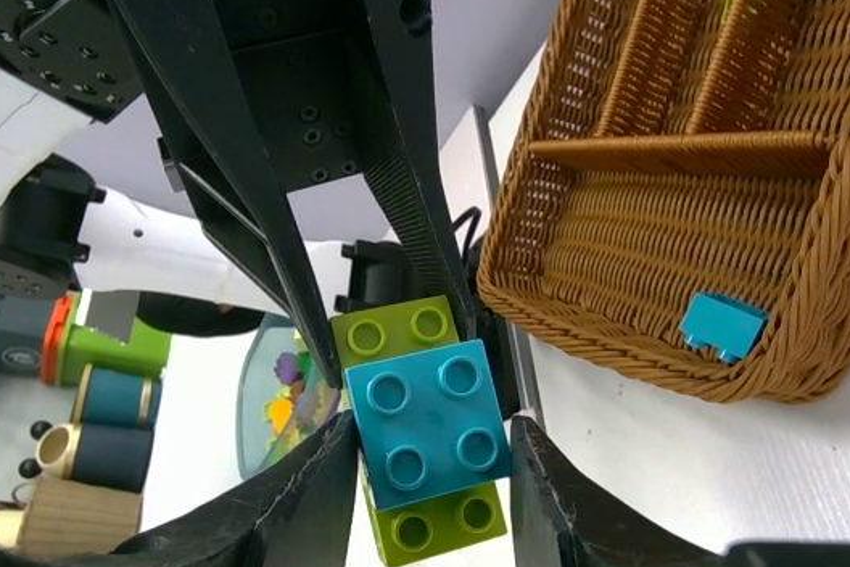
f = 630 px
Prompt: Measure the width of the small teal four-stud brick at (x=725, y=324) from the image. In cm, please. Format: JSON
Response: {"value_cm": 3.1}

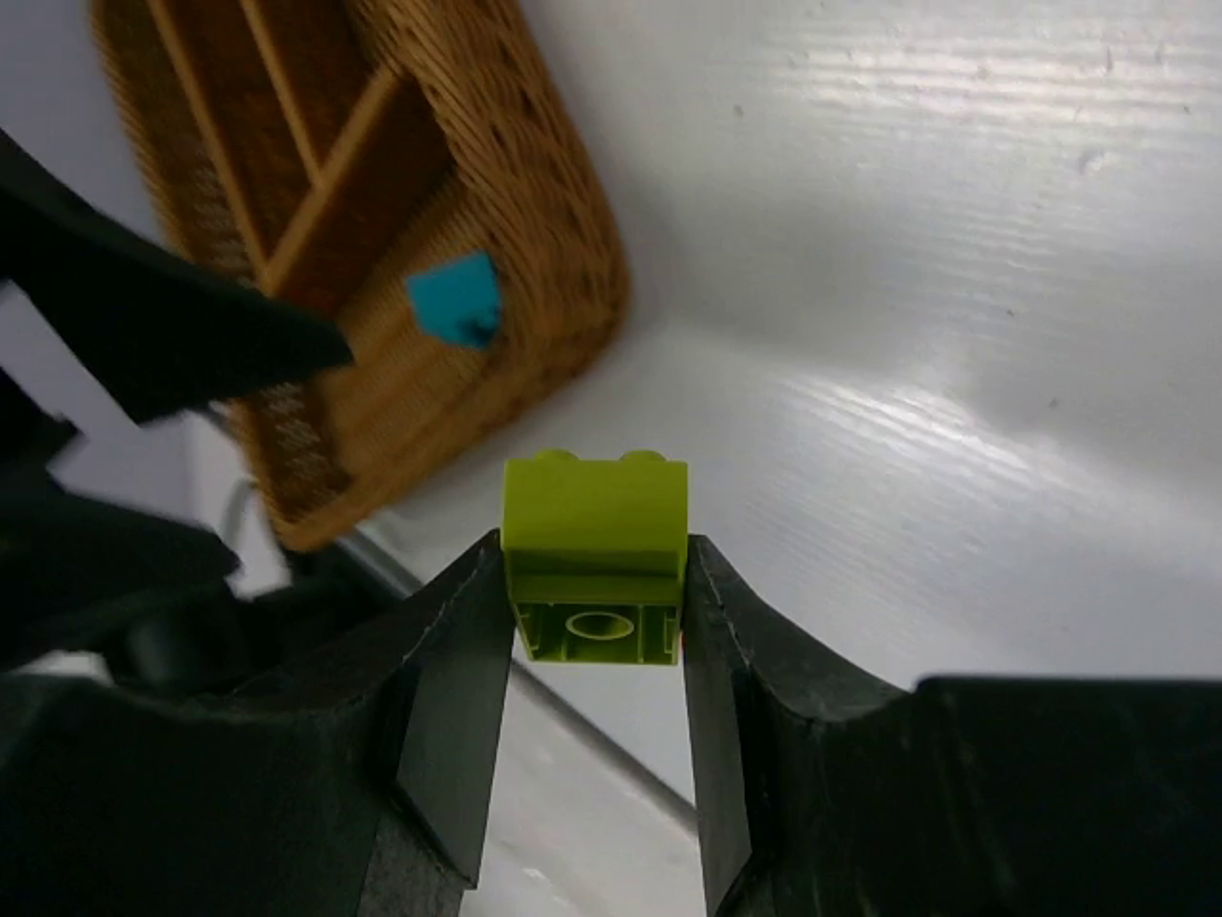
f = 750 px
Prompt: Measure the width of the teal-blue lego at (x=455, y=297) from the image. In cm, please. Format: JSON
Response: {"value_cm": 3.1}

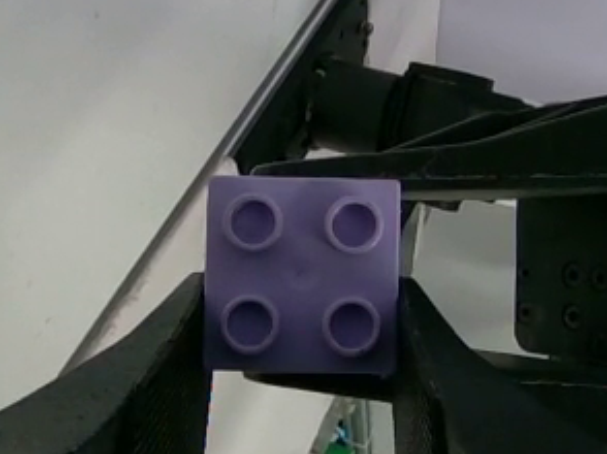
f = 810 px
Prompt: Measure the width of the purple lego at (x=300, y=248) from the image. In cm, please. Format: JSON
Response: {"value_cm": 3.1}

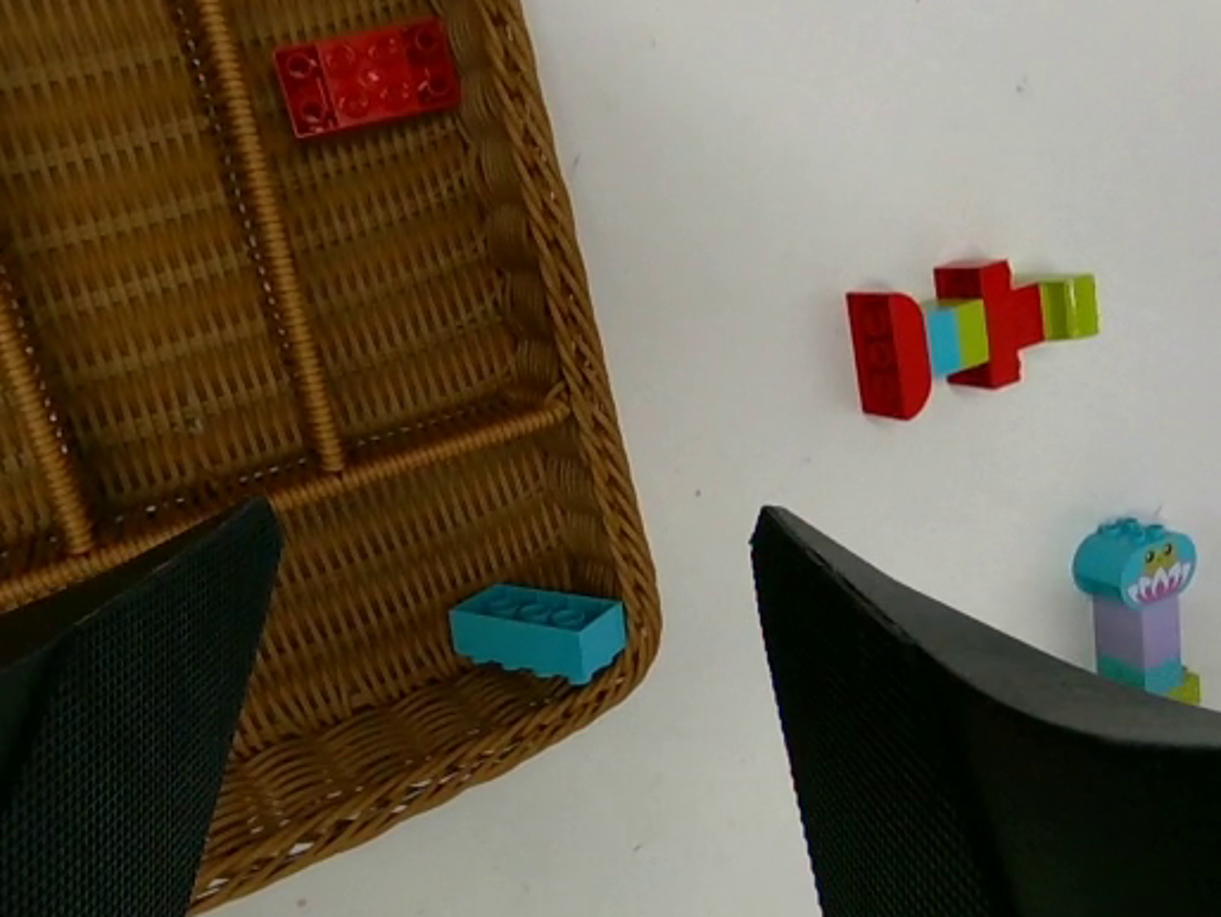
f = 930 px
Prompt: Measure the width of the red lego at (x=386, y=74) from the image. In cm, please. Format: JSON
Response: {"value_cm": 3.1}

